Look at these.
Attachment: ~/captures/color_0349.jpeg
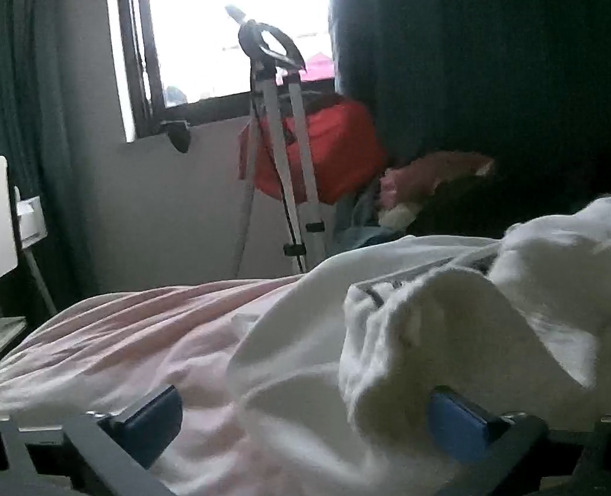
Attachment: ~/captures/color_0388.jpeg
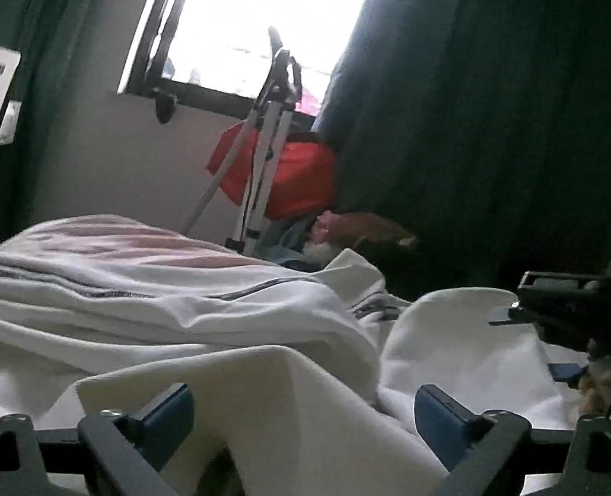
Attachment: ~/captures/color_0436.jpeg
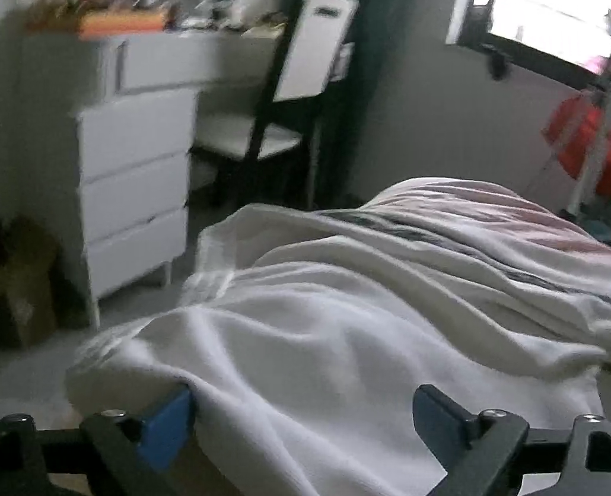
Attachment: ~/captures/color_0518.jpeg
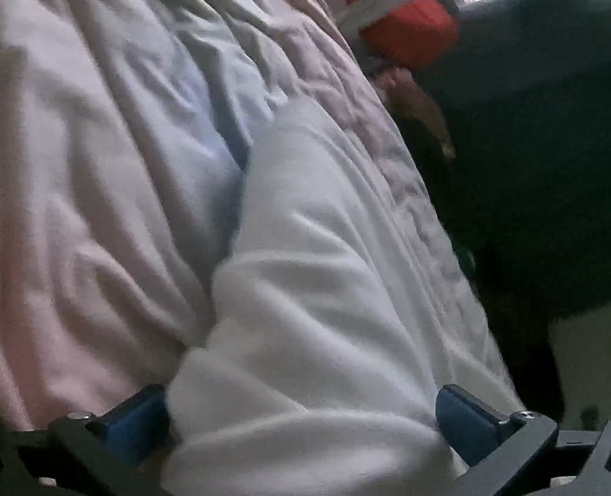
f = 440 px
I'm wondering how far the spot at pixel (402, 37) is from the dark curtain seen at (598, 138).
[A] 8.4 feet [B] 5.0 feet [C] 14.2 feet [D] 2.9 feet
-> [D]
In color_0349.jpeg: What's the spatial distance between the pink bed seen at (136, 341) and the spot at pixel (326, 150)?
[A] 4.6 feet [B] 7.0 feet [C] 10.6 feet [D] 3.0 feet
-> [D]
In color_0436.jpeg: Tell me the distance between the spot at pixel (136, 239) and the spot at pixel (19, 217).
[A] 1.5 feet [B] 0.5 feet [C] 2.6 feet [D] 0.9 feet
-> [A]
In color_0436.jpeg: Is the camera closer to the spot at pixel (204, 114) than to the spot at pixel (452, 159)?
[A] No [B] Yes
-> [B]
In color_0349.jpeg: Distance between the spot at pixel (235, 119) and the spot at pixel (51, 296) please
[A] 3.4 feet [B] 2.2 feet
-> [A]
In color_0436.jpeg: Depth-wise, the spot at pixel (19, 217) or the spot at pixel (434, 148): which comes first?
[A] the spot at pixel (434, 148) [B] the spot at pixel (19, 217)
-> [B]
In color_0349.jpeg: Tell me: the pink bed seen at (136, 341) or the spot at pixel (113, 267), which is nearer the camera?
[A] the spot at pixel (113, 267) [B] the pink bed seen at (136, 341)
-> [B]
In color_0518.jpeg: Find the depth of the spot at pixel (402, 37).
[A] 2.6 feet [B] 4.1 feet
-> [B]
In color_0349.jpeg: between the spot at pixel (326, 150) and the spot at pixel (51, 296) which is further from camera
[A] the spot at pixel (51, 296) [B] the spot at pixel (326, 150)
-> [A]
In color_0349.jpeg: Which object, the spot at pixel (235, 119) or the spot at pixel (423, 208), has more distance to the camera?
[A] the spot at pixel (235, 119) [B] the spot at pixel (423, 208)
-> [A]
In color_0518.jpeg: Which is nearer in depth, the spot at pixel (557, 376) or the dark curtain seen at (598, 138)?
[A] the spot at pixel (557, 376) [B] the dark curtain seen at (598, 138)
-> [B]
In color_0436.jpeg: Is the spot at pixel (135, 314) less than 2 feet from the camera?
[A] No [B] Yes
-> [A]
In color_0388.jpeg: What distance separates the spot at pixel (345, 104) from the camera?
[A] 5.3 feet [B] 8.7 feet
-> [A]
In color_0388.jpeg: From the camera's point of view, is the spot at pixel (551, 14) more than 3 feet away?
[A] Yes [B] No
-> [A]
